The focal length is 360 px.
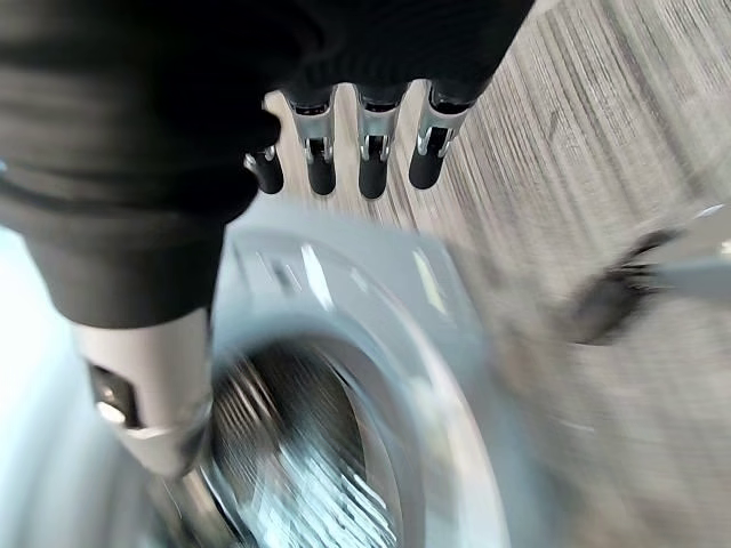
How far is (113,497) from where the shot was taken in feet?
0.64

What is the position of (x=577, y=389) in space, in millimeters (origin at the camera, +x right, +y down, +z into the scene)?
(348, 150, 549)

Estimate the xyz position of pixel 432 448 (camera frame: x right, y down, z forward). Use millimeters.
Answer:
(87, 163, 376)

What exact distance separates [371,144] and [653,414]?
577mm

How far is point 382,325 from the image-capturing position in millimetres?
361

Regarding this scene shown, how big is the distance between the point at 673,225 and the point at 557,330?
0.20 meters

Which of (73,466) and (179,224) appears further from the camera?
(73,466)

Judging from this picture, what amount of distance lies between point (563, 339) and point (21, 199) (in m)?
0.64

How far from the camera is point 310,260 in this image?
1.074ft

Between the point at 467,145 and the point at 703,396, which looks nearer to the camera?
the point at 703,396

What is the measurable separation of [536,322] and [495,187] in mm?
240

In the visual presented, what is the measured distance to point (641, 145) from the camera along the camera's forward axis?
50.2 centimetres

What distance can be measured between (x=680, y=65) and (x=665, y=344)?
376 millimetres

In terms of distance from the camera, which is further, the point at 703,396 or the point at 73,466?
the point at 703,396

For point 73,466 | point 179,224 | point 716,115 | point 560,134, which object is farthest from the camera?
point 560,134

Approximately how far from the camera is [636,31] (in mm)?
505

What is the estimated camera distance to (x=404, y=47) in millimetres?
71

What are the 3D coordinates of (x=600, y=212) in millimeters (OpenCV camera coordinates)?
(371, -116, 532)

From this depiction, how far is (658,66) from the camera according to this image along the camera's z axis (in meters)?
0.49

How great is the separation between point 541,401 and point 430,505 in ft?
1.03

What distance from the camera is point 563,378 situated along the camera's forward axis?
56.1 cm

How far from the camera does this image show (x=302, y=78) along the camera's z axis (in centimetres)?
7.1

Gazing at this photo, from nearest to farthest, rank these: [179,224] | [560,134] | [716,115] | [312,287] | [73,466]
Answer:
[179,224]
[73,466]
[312,287]
[716,115]
[560,134]
